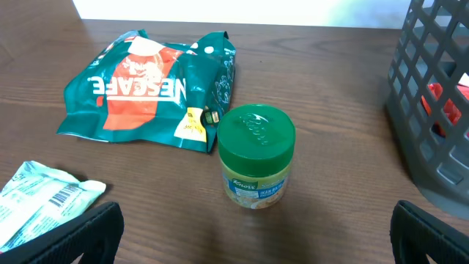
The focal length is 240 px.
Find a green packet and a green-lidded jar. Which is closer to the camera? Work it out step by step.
Green packet: at (149, 94), depth ≈ 29.1 cm
Green-lidded jar: at (256, 127), depth ≈ 20.0 cm
Depths: 20.0 < 29.1
Closer: green-lidded jar
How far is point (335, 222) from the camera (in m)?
0.225
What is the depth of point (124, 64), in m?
0.289
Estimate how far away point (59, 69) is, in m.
0.448
